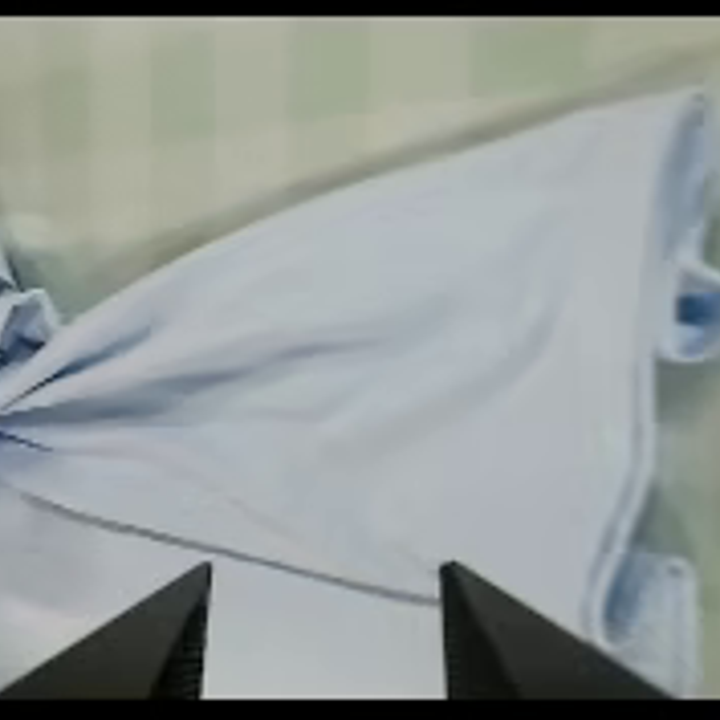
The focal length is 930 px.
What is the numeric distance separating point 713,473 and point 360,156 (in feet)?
0.525

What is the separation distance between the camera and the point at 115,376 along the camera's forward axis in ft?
1.346

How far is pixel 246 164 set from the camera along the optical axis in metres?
0.371

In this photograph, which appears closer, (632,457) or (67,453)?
(632,457)

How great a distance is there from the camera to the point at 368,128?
333 millimetres

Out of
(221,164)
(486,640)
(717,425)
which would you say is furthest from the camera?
(221,164)

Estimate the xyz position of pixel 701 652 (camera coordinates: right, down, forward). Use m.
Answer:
(0.105, 0.090, 0.288)

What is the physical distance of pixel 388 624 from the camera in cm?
36.1

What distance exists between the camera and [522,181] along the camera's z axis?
30.3 centimetres

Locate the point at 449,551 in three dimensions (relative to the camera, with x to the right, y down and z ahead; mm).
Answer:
(33, 70, 338)

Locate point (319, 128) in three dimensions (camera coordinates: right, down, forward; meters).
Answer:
(-0.015, -0.085, 0.346)

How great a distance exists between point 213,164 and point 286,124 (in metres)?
0.043

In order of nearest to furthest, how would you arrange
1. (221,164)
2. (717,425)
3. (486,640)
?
1. (486,640)
2. (717,425)
3. (221,164)

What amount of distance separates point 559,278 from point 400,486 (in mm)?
99

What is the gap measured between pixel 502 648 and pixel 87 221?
1.126 ft

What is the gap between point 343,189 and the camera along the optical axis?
344 mm

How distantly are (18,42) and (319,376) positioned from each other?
22.9cm

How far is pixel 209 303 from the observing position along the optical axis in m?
0.384

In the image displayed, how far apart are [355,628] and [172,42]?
250mm

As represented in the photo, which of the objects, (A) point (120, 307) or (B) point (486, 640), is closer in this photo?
(B) point (486, 640)

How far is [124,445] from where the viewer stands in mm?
429

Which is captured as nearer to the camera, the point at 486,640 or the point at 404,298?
the point at 486,640

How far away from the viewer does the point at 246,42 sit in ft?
1.184
